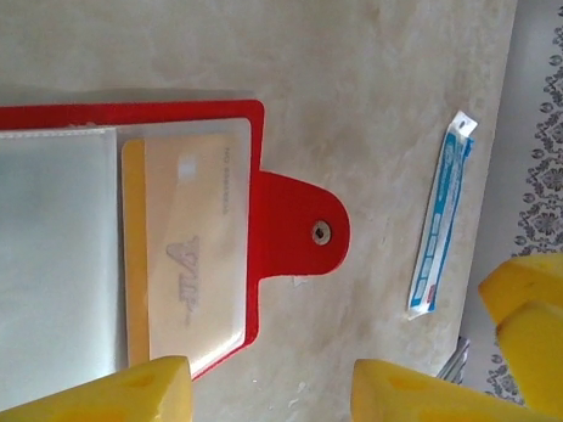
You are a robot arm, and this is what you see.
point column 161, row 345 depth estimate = 0.158 m
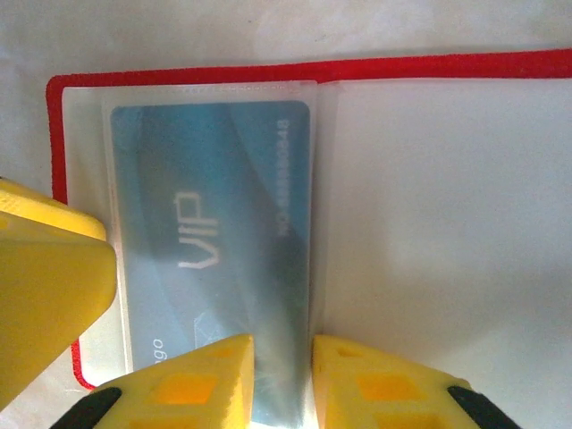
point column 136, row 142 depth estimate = 0.092 m
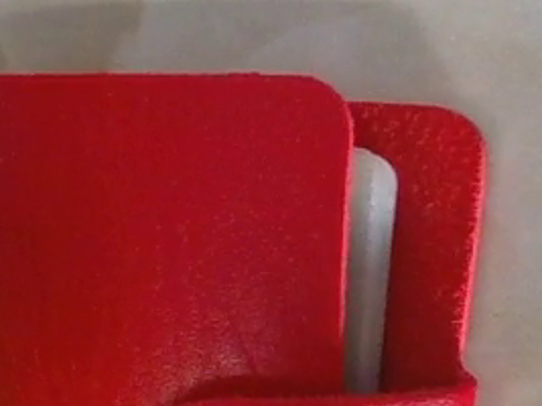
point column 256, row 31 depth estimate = 0.104 m
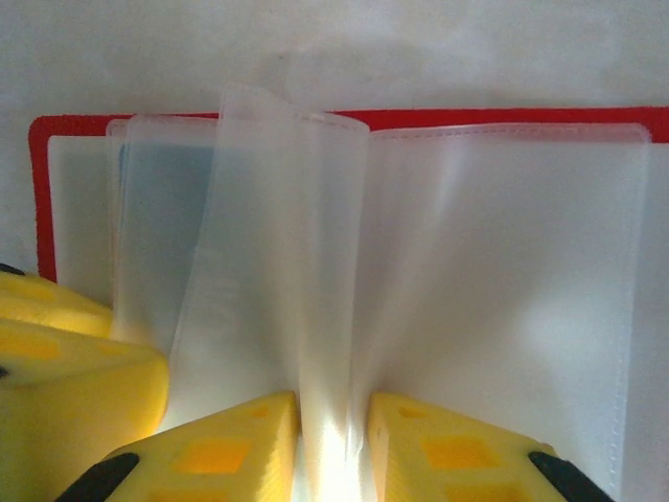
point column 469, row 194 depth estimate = 0.078 m
